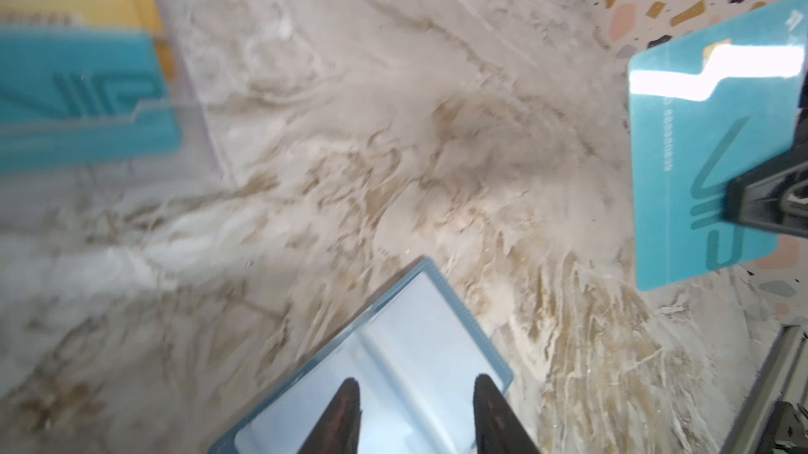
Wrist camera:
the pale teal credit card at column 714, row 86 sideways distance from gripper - Right by 9.8cm
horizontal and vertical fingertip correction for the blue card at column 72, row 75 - Left by 14.8cm, up by 8.3cm
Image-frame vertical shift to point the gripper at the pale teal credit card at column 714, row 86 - Up
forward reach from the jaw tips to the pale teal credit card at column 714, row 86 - 4.4cm
